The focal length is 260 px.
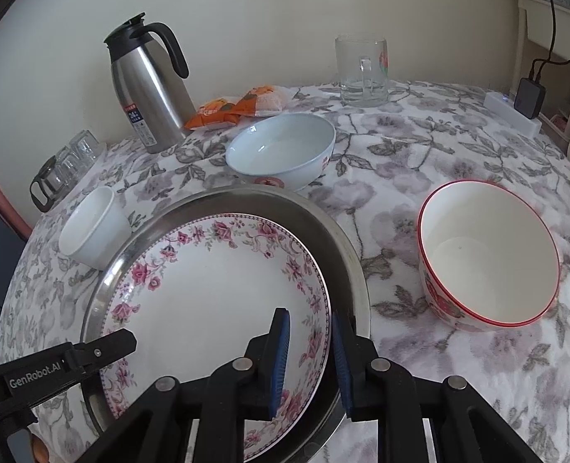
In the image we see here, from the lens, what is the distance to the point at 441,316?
14.6 cm

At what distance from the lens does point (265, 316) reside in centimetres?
16.8

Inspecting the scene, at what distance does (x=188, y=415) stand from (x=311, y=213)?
5.46 inches

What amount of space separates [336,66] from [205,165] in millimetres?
355

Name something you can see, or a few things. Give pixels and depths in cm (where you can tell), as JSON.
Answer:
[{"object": "black handle", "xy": [174, 49], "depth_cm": 30.4}, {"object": "clear glass mug", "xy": [362, 72]}, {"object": "grey-and-lilac floral cloth", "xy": [489, 371], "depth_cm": 11.9}, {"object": "wide round stainless-steel basin", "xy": [344, 247], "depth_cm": 14.6}, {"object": "pale blue round bowl", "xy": [281, 149], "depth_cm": 27.9}, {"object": "small white squarish bowl", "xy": [94, 238], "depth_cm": 24.2}]

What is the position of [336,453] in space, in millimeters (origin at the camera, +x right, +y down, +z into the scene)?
(30, 143, 116)

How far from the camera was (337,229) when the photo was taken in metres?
0.157

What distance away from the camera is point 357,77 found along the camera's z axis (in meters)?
0.328

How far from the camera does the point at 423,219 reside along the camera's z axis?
146 mm

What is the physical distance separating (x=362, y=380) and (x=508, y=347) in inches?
6.34

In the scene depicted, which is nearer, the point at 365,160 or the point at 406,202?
the point at 406,202

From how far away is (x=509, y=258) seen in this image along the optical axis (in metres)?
0.150

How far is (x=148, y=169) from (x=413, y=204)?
1.325 feet

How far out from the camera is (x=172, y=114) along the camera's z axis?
0.404m

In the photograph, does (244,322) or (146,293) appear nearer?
(244,322)

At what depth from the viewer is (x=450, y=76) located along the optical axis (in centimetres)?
40.7

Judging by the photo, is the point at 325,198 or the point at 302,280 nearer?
the point at 302,280

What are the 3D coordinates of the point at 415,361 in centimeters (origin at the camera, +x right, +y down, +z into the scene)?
(9.0, 9.0, 14.4)
